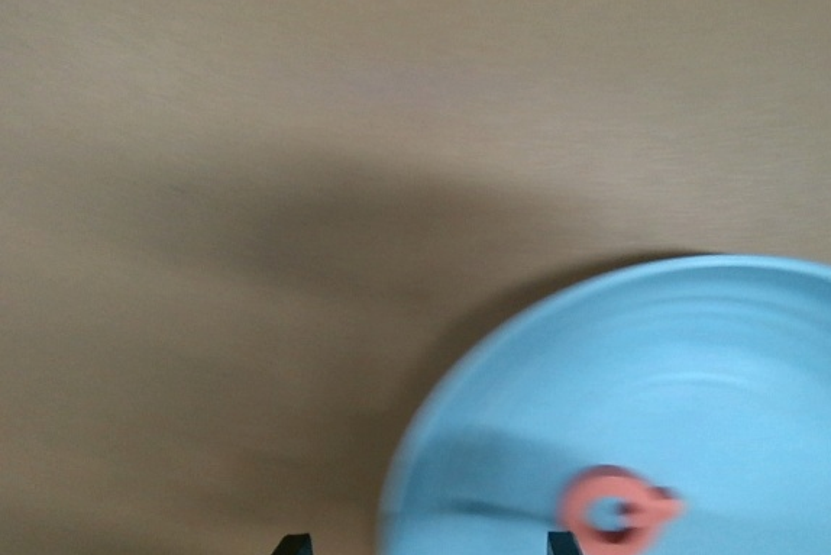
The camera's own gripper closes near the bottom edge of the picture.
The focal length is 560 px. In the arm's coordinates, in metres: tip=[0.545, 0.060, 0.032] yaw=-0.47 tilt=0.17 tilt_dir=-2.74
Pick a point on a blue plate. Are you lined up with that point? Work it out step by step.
Blue plate: at (783, 360)
Spot straight below the gripper: (440, 512)
Offset right in the image ~ 0.107 m
Offset up in the image ~ 0.051 m
Image right, in the arm's axes = (cos(yaw), sin(yaw)) = (cos(-0.47), sin(-0.47)) = (0.892, -0.453)
Image up, in the arm's axes = (-sin(yaw), cos(yaw)) = (0.453, 0.892)
Move = offset right * image right + offset up * image up = 0.107 * (0.892, -0.453) + 0.051 * (0.453, 0.892) = (0.119, -0.003) m
Target = tip + move = (0.545, 0.060) + (0.119, -0.003) = (0.664, 0.057) m
Distance to move = sqrt(0.119**2 + (-0.003)**2) = 0.119 m
Lined up (within 0.02 m)? 0.119 >= 0.02, so no
